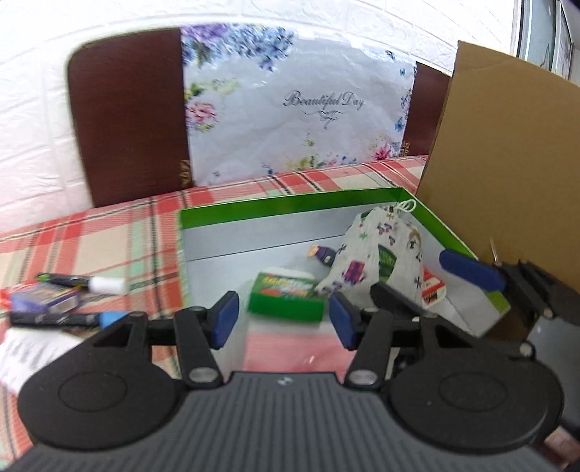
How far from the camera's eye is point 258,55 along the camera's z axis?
1.076ft

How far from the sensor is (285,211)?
28.3 cm

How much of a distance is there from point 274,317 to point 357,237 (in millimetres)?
106

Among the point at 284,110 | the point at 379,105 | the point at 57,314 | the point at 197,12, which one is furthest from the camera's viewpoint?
the point at 379,105

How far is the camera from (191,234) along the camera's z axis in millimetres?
253

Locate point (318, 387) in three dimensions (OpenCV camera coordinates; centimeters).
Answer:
(0.8, 3.6, 5.6)

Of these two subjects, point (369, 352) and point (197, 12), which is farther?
point (197, 12)

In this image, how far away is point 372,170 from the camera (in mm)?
499

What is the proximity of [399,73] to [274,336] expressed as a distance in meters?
0.543

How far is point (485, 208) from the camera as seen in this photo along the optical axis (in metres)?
0.223

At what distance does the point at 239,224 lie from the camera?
0.270 meters

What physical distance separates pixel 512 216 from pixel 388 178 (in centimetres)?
30.2

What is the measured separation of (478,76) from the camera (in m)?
0.191

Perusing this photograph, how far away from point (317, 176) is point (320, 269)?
235mm

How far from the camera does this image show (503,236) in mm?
202

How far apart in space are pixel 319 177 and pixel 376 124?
18.9 centimetres

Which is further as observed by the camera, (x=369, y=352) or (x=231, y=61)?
(x=231, y=61)

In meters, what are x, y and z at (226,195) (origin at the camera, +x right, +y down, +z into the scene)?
(-0.082, -0.056, 0.386)

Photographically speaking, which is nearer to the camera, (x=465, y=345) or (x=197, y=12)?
(x=465, y=345)

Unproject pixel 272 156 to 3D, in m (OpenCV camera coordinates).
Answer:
(-0.016, -0.132, 0.449)

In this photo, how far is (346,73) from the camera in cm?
40.4

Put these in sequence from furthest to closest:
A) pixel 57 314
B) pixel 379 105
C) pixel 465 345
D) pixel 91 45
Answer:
pixel 379 105 > pixel 91 45 > pixel 57 314 > pixel 465 345

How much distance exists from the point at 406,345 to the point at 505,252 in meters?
0.212
